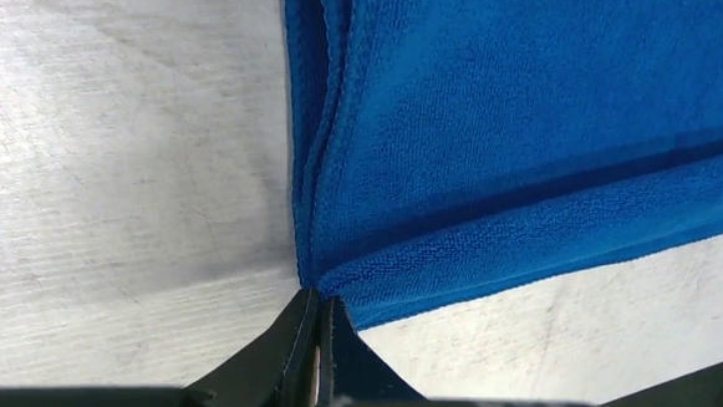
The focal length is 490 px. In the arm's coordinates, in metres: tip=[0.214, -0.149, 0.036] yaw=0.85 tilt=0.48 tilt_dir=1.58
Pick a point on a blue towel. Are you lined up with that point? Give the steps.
Blue towel: pixel (514, 111)
Where the gripper would land: (300, 268)
Error right in the picture: about 0.077 m
Error up in the picture: about 0.045 m
Picture right, in the arm's axes = (cos(yaw), sin(yaw)) = (cos(0.85), sin(0.85)) = (0.660, 0.751)
Picture up, in the arm's axes = (-sin(yaw), cos(yaw)) = (-0.751, 0.660)
Move = error right * picture right + error up * picture up = 0.077 * (0.660, 0.751) + 0.045 * (-0.751, 0.660) = (0.017, 0.088) m
Target = tip + move = (0.214, -0.149) + (0.017, 0.088) = (0.231, -0.061) m
Length of the move = sqrt(0.017^2 + 0.088^2) = 0.090 m
Lined up (within 0.02 m)? 0.090 >= 0.02, so no
